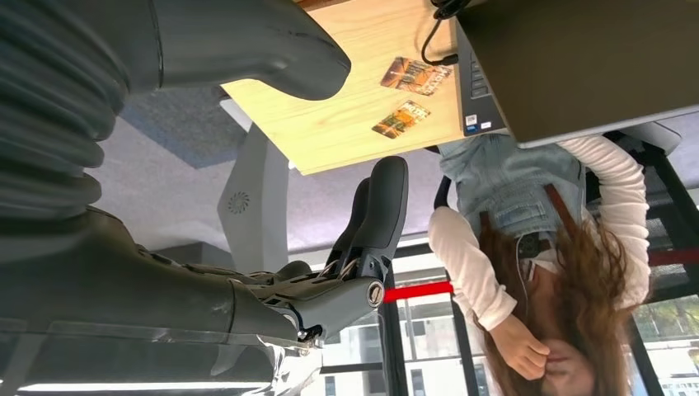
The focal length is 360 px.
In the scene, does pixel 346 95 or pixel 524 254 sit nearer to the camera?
pixel 346 95

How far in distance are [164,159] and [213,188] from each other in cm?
43.1

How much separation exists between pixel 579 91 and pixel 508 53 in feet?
0.261

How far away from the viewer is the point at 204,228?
3.074 m

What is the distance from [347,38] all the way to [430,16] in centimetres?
9.6

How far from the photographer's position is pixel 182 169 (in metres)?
2.159

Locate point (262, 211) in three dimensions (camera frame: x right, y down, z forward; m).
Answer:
(-0.336, 0.034, 1.392)

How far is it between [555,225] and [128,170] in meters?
2.238

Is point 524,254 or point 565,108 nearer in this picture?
point 565,108

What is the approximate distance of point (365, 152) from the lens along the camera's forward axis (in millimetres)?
627

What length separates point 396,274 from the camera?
13.964 feet

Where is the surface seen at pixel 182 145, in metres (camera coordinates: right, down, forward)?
(-0.906, -0.313, 1.932)

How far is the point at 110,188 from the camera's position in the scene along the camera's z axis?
2.307 m

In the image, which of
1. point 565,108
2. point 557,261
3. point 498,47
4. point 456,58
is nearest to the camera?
point 565,108

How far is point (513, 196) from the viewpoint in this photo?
2.574 ft

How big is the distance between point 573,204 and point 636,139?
28.6 centimetres

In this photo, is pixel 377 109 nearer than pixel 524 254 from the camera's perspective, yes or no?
Yes

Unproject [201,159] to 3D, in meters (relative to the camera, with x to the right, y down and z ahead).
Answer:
(-0.861, -0.254, 2.077)

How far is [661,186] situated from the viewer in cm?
81.2

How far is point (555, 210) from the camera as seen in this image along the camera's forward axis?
744 millimetres

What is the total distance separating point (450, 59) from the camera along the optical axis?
1.422 ft

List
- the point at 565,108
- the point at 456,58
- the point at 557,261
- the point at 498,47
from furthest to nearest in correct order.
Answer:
1. the point at 557,261
2. the point at 456,58
3. the point at 498,47
4. the point at 565,108

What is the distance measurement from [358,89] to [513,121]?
0.300 metres
